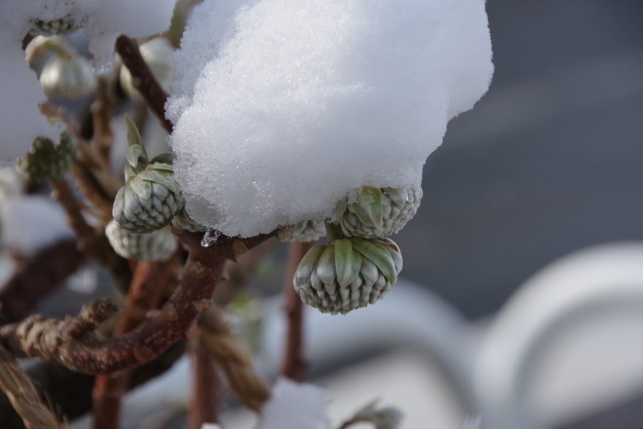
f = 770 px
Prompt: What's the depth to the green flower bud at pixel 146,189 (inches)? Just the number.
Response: 8.9

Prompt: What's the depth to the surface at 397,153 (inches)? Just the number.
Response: 8.6

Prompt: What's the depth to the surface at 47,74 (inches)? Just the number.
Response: 12.7

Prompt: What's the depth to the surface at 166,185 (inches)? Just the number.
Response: 8.9

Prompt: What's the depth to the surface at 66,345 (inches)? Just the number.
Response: 10.5

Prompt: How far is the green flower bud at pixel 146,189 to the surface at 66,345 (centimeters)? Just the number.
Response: 7.7

